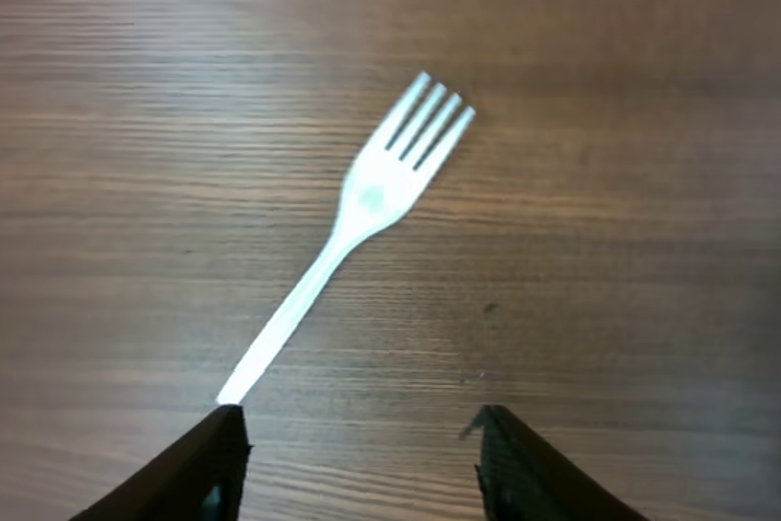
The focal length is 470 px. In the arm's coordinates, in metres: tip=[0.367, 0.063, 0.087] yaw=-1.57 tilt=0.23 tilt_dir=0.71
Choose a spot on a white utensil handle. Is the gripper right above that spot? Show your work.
White utensil handle: pixel (281, 326)
Going straight down, the gripper lands at: (401, 277)
Error right in the picture ≈ -0.051 m
Error up in the picture ≈ -0.025 m
Picture right, in the arm's axes = (cos(yaw), sin(yaw)) = (cos(-1.57), sin(-1.57)) = (0.001, -1.000)
Picture up, in the arm's axes = (-sin(yaw), cos(yaw)) = (1.000, 0.001)
Move = error right * picture right + error up * picture up = -0.051 * (0.001, -1.000) + (-0.025) * (1.000, 0.001) = (-0.025, 0.051) m
Goal = tip + move = (0.367, 0.063) + (-0.025, 0.051) = (0.342, 0.114) m
Distance to move = sqrt((-0.025)^2 + 0.051^2) = 0.057 m
Lined up (within 0.02 m)? 0.057 >= 0.02, so no
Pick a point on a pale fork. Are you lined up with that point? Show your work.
Pale fork: pixel (402, 157)
Going straight down, the gripper lands at: (401, 277)
Error right in the picture ≈ -0.001 m
Error up in the picture ≈ 0.048 m
Picture right, in the arm's axes = (cos(yaw), sin(yaw)) = (cos(-1.57), sin(-1.57)) = (0.001, -1.000)
Picture up, in the arm's axes = (-sin(yaw), cos(yaw)) = (1.000, 0.001)
Move = error right * picture right + error up * picture up = -0.001 * (0.001, -1.000) + 0.048 * (1.000, 0.001) = (0.048, 0.001) m
Goal = tip + move = (0.367, 0.063) + (0.048, 0.001) = (0.415, 0.064) m
Distance to move = sqrt(0.048^2 + 0.001^2) = 0.048 m
Lined up (within 0.02 m)? 0.048 >= 0.02, so no
